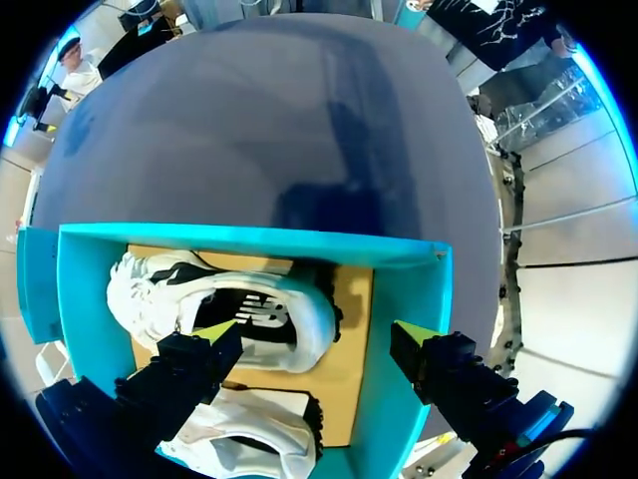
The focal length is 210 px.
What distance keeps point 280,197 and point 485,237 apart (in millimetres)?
313

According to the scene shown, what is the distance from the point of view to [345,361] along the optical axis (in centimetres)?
22.4

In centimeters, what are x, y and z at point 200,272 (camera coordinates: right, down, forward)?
(-11.1, 2.7, 17.9)

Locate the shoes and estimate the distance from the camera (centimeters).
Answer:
(240, 314), 18.6 centimeters

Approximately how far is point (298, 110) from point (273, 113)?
3.7cm

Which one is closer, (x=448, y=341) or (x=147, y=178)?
(x=448, y=341)

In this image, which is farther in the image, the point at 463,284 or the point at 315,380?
the point at 463,284

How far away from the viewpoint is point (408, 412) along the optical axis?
4.11 inches

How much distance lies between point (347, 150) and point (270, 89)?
0.17 m

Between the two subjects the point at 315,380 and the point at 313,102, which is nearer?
the point at 315,380

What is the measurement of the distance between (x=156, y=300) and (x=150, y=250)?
0.462 ft

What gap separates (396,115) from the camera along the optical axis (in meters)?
0.27

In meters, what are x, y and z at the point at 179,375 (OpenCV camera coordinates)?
(-0.046, 0.044, 0.049)

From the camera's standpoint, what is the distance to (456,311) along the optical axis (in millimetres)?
241

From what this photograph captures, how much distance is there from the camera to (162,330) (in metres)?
0.13

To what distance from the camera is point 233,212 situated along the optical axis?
244 mm

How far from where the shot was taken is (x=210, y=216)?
0.24m

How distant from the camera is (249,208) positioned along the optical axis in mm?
245
